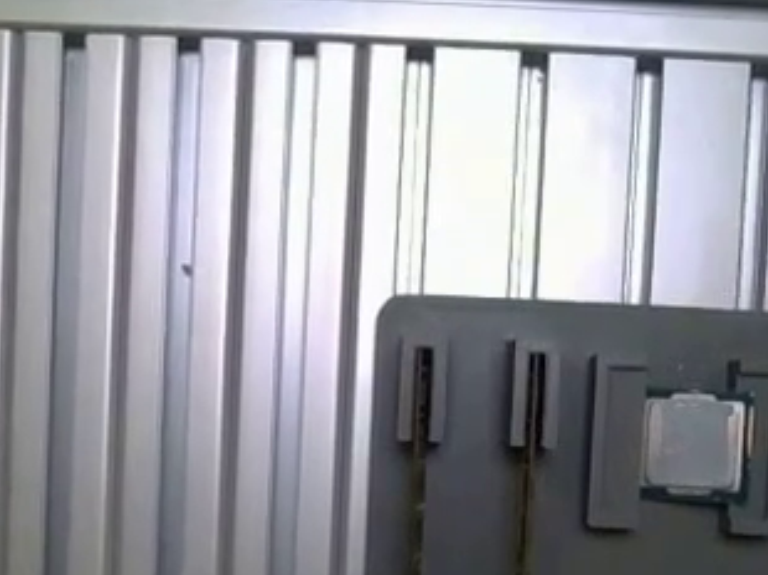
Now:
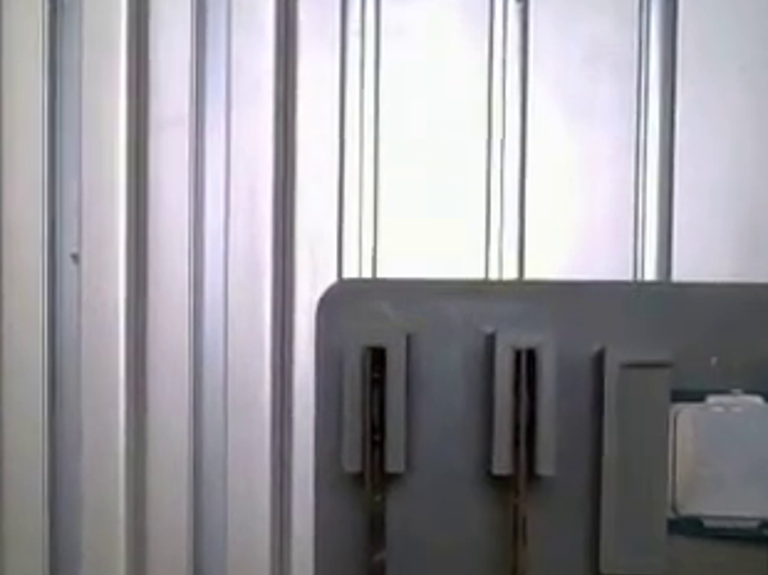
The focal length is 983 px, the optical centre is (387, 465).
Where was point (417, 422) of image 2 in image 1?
[451, 406]
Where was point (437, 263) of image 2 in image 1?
[470, 284]
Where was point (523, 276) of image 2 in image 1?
[536, 295]
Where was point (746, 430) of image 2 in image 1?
[702, 420]
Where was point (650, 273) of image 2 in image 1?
[634, 297]
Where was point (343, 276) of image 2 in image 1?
[397, 289]
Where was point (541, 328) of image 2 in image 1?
[549, 337]
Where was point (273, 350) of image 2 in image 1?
[341, 347]
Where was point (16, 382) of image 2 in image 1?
[139, 365]
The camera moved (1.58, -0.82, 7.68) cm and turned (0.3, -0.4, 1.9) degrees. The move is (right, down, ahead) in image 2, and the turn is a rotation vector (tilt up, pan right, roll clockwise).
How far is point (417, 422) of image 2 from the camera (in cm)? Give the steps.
Same point in image 1: (451, 406)
Lens distortion: small
Without the rotation = (451, 406) rotated by (-0.3, 0.4, -1.9) degrees = (456, 409)
Parallax in x = 456 − 417 = 39 px
Pixels from centre = 456 − 387 = 69 px
Depth = (focal length × move right − pixels from centre × move ahead) ÷ parallax = (983 × 1.58 − 69 × 7.68) ÷ 39 = (1553.14 − 529.92) ÷ 39 = 1023.22 ÷ 39 = 26.2 cm
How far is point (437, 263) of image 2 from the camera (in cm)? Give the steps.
Same point in image 1: (470, 284)
Lens distortion: small
Without the rotation = (470, 284) rotated by (-0.3, 0.4, -1.9) degrees = (471, 286)
Parallax in x = 471 − 437 = 34 px
Pixels from centre = 471 − 387 = 84 px
Depth = (focal length × move right − pixels from centre × move ahead) ÷ parallax = (983 × 1.58 − 84 × 7.68) ÷ 34 = (1553.14 − 645.12) ÷ 34 = 908.02 ÷ 34 = 26.7 cm
